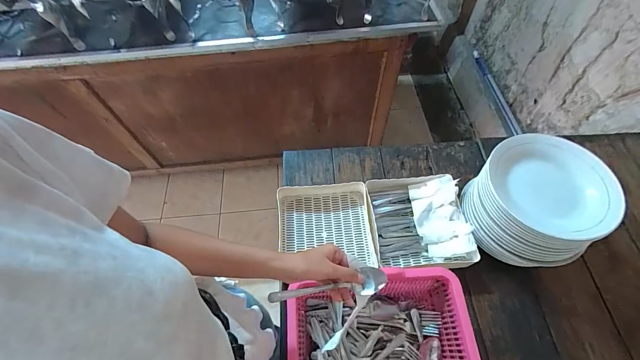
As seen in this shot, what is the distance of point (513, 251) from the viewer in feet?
1.952

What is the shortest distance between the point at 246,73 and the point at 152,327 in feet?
3.073

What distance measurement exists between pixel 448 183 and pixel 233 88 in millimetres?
788

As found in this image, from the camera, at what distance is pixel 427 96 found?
5.938 ft

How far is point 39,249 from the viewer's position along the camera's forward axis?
0.174 meters

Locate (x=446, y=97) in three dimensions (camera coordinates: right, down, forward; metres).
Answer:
(0.770, -0.504, 1.793)

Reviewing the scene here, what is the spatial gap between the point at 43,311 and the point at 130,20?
1.128m

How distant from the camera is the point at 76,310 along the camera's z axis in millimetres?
175

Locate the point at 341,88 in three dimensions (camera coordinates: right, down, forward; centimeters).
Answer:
(8.2, -34.4, 111.0)

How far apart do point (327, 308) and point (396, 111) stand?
140.8 cm

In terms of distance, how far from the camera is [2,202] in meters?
0.174

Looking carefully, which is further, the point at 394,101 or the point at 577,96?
the point at 394,101

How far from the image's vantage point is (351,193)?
2.412ft

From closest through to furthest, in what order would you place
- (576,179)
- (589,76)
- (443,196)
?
(576,179) < (443,196) < (589,76)

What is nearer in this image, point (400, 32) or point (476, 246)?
point (476, 246)

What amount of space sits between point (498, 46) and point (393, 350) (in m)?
1.677

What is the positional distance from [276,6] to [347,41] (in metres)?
0.242

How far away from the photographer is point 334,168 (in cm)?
79.1

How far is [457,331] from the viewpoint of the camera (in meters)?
0.535

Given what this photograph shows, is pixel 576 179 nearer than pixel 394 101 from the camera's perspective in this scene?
Yes

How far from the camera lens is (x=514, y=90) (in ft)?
4.859

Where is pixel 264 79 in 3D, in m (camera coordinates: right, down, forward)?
(-0.193, -0.353, 1.030)

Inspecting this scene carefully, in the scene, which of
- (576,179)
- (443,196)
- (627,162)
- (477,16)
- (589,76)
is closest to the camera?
(576,179)
